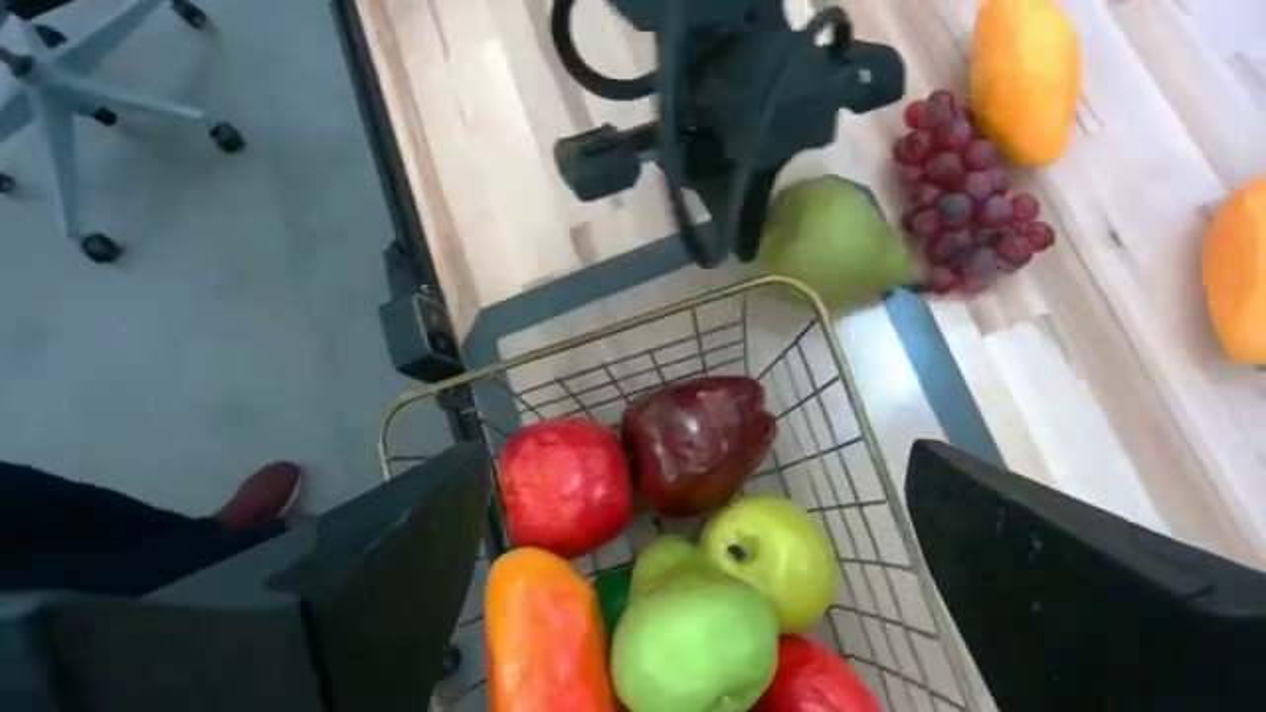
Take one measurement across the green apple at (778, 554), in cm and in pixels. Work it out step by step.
Real size ≈ 7.0 cm
Edges: (728, 506), (829, 604)
Size in the image = √((829 − 728)² + (604 − 506)²) = 141 px
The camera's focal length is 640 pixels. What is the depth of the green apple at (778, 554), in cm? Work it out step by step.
Distance = focal length × real size ÷ size in the image = 640 × 7.0 ÷ 141 = 31.8 cm
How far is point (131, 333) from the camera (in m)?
1.333
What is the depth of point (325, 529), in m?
0.072
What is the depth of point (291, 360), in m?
1.271
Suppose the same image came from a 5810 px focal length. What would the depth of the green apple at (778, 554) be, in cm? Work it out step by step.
Distance = focal length × real size ÷ size in the image = 5810 × 7.0 ÷ 141 = 288.4 cm
